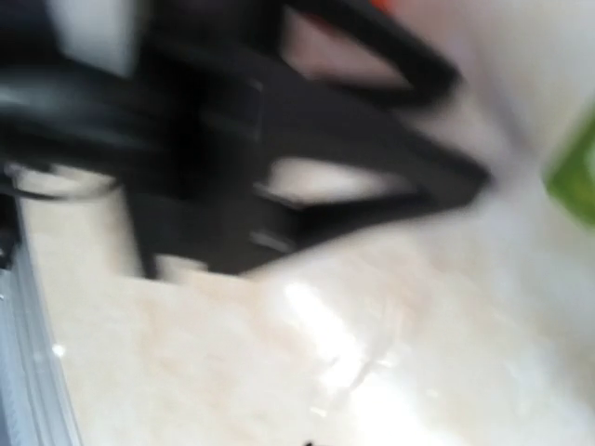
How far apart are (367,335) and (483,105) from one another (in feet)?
0.32

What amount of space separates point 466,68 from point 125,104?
0.431 ft

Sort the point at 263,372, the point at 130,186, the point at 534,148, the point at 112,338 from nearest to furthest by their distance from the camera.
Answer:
the point at 130,186
the point at 534,148
the point at 263,372
the point at 112,338

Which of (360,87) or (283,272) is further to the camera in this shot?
(283,272)

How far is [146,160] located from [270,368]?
0.14m

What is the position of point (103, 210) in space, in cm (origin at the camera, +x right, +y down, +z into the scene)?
(-14.3, -1.0, 34.5)

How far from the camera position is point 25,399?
38.6cm

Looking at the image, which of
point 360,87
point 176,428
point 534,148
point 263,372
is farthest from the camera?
point 176,428

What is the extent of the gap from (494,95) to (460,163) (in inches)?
1.97

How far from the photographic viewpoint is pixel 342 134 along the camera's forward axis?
0.11 m

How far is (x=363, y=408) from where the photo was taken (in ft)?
0.59

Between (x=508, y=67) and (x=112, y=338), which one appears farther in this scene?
(x=112, y=338)

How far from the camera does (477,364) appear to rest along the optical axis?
154 millimetres

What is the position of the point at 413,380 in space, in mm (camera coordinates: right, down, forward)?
(45, 58, 168)

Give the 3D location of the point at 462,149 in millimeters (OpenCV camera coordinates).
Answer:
(63, -27, 169)

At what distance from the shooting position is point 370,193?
0.490ft

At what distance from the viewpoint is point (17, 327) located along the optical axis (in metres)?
0.43

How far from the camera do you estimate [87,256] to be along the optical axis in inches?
13.75

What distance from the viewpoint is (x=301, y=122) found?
0.336 ft

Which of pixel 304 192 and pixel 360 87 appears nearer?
pixel 360 87

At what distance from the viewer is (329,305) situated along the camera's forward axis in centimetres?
19.8

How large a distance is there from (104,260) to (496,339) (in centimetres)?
27.3
